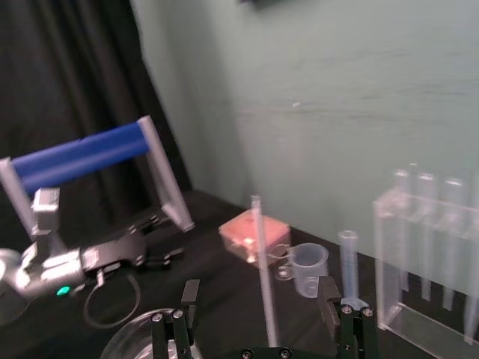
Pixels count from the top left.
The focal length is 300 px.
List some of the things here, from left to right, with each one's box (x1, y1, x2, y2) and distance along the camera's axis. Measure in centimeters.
black curtain: [0, 0, 191, 251]; 99.7 cm
clear glass bowl: [100, 309, 201, 359]; 32.7 cm
pink plastic box: [219, 210, 290, 267]; 55.7 cm
clear plastic beaker: [290, 243, 329, 298]; 47.2 cm
clear test tube: [338, 230, 359, 298]; 35.8 cm
clear test tube rack: [373, 170, 479, 359]; 29.9 cm
clear test tube: [395, 169, 411, 291]; 29.5 cm
clear test tube: [417, 173, 438, 301]; 27.7 cm
clear test tube: [443, 178, 464, 310]; 25.7 cm

